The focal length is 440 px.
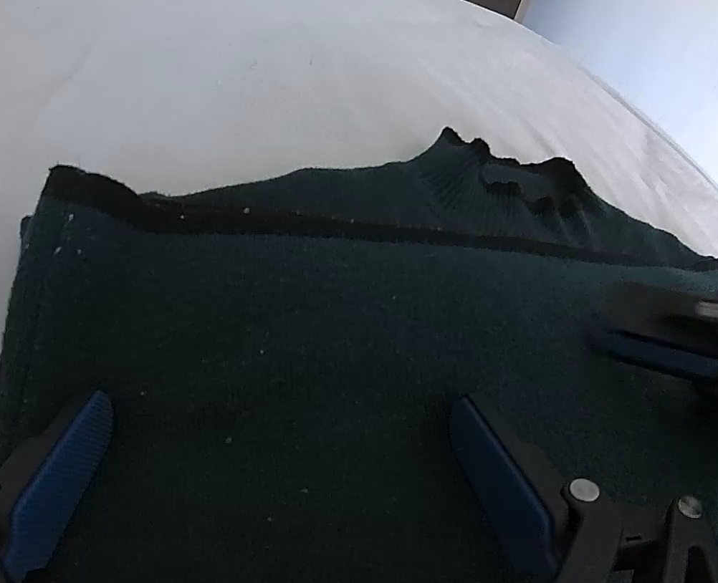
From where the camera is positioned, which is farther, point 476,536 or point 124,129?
point 124,129

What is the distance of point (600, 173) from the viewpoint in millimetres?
362

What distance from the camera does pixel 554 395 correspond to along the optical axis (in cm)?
16.7

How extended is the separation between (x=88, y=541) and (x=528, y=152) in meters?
0.364

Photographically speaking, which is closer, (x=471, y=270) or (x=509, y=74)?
(x=471, y=270)

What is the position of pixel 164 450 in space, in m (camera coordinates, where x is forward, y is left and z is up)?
(0.114, 0.055, -0.048)

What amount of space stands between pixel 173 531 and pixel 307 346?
0.075m

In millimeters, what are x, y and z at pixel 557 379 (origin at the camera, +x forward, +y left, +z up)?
(172, -86, -38)

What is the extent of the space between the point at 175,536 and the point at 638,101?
2.011 m

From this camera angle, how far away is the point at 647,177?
42.1cm

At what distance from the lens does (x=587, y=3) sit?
149.1 cm

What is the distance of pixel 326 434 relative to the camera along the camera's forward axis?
0.433 feet

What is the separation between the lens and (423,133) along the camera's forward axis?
0.286 m

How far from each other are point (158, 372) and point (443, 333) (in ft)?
0.344

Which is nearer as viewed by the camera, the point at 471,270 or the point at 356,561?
the point at 356,561

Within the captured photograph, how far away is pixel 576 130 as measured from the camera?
1.411ft

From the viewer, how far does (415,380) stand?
0.153m

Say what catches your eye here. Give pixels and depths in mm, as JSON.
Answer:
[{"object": "dark green knitted sweater", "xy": [317, 321], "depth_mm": 155}, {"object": "white bed", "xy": [66, 107], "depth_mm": 196}]
